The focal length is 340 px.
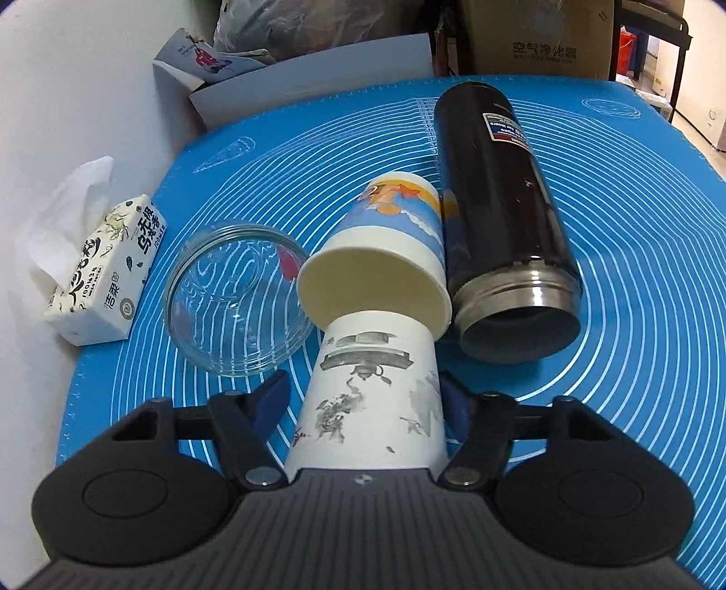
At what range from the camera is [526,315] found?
0.431 ft

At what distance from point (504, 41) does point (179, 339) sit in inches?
21.74

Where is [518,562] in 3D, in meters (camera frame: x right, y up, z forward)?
(0.024, -0.041, 0.036)

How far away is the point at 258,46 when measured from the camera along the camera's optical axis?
0.383 meters

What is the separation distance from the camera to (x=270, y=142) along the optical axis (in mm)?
359

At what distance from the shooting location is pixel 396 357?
0.115 m

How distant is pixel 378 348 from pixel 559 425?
6.6 cm

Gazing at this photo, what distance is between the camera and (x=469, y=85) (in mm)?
214

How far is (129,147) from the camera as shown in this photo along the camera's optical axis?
329 mm

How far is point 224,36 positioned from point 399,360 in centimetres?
56.5

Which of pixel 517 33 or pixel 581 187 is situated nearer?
pixel 581 187

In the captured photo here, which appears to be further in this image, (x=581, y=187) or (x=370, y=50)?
(x=370, y=50)

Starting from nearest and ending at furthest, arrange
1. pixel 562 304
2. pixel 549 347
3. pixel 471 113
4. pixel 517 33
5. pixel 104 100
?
pixel 562 304
pixel 549 347
pixel 471 113
pixel 104 100
pixel 517 33

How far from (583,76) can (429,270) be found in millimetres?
534

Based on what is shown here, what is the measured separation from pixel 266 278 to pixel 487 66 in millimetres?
474

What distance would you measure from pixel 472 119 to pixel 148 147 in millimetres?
418

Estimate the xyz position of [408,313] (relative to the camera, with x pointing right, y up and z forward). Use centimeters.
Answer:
(1.9, -0.7, 14.7)

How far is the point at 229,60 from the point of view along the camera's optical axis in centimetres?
34.2

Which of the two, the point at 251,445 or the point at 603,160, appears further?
the point at 603,160

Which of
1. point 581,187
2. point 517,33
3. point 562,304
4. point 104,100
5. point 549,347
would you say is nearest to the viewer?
point 562,304

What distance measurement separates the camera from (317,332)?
197mm

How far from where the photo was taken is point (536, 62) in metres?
0.381

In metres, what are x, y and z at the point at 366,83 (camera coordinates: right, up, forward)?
(0.003, 0.290, 0.395)
